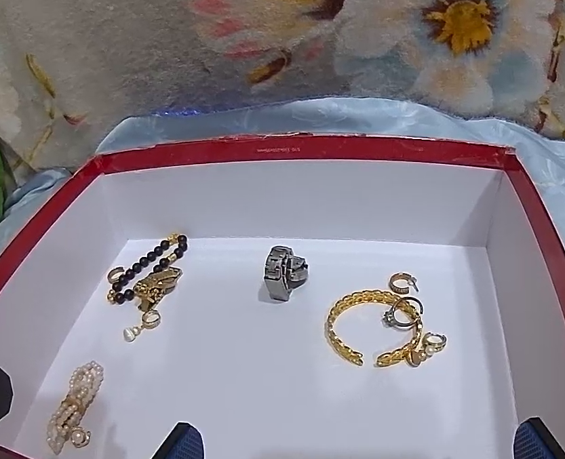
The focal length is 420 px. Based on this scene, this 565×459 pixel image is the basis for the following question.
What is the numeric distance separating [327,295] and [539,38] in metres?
0.32

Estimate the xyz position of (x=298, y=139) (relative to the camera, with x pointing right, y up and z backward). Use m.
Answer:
(0.010, 0.065, -0.298)

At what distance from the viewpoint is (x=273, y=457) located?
19.6cm

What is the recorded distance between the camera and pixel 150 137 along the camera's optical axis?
1.488 feet

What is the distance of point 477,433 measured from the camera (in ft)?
0.61

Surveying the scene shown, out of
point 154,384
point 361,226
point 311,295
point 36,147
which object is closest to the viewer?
point 154,384

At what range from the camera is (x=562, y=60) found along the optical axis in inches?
13.07

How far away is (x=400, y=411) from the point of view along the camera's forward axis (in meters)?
0.21

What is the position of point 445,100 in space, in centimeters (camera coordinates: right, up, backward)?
(16.0, 14.0, -40.1)

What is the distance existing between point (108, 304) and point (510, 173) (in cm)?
31.7

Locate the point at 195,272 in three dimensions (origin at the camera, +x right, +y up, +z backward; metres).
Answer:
(-0.071, -0.032, -0.335)

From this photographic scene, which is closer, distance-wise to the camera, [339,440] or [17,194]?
[339,440]

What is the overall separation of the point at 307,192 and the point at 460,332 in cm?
15.1

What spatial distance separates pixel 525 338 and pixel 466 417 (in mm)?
56

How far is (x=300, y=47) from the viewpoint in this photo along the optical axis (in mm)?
400

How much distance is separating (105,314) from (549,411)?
30.9 cm

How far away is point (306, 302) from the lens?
288mm

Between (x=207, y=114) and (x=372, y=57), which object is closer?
(x=372, y=57)

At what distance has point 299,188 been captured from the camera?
32.0 cm

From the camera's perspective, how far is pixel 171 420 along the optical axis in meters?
0.22

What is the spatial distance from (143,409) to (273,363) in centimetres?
8.7

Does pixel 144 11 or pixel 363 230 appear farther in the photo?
pixel 144 11

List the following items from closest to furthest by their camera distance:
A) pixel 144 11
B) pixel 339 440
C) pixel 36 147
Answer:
pixel 339 440
pixel 144 11
pixel 36 147
